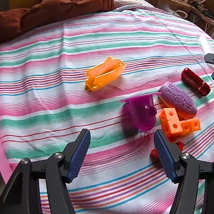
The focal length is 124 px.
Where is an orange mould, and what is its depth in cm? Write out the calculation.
Pixel: (104, 76)
Endpoints: (98, 64), (109, 83)
Size in the image = sqrt((109 - 98)^2 + (83 - 64)^2) = 22 px
Actual size ≈ 3.3 cm
Distance = focal length * actual size / size in the image = 124 * 3.3 / 22 = 18.6 cm
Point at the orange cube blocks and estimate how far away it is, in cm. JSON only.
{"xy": [175, 124], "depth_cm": 15.7}
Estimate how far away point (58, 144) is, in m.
0.13
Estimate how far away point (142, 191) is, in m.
0.12
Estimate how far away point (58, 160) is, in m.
0.06
